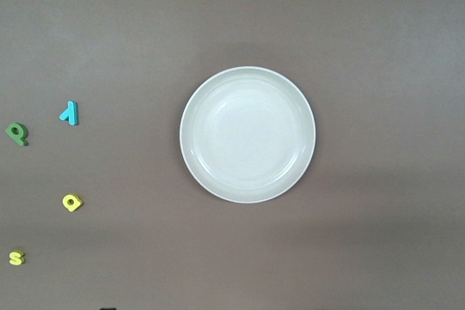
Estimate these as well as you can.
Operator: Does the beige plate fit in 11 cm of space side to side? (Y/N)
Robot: N.
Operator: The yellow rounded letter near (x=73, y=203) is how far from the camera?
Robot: 53.9 cm.
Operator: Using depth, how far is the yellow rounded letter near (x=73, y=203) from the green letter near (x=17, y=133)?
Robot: 13.3 cm.
